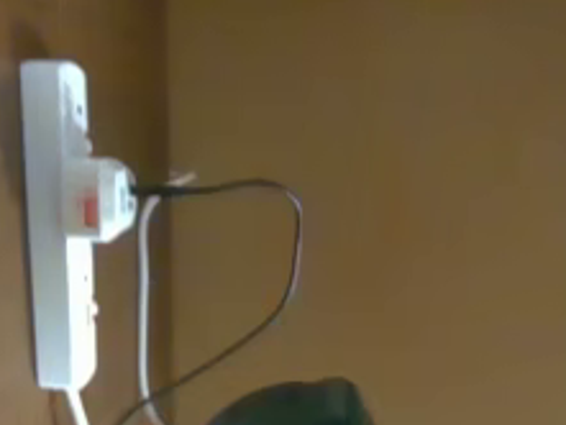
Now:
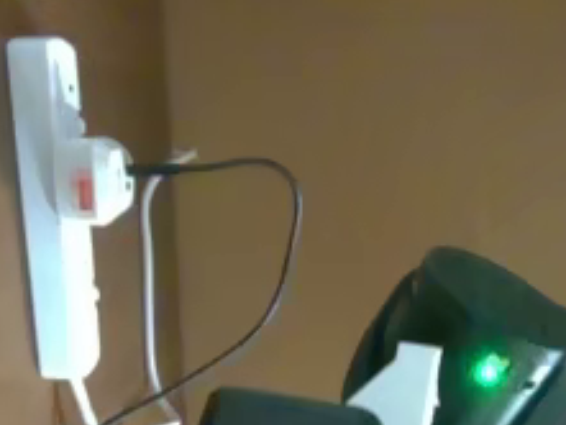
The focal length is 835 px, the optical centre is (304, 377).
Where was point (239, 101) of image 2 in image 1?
[237, 126]
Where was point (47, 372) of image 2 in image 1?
[44, 382]
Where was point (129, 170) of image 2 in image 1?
[132, 190]
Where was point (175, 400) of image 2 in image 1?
[163, 412]
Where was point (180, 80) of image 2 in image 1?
[181, 104]
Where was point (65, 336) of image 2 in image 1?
[63, 349]
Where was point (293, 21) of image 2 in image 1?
[292, 51]
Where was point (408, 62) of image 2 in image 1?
[402, 95]
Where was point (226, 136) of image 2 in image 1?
[224, 160]
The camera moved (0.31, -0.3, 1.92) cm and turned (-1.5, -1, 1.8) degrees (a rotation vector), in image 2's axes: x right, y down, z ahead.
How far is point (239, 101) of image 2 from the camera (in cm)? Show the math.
In image 1: (237, 126)
Lens distortion: small
Corrected for the turn = (237, 126) rotated by (1.5, 1, -1.8) degrees = (243, 104)
Disparity in x = 243 − 239 = 4 px, too small to triangulate
Depth ≈ 85.8 cm
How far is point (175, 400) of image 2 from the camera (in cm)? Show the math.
In image 1: (163, 412)
Lens distortion: small
Corrected for the turn = (163, 412) rotated by (1.5, 1, -1.8) degrees = (179, 394)
Disparity in y = 394 − 400 = -6 px, too small to triangulate
Depth ≈ 89.5 cm
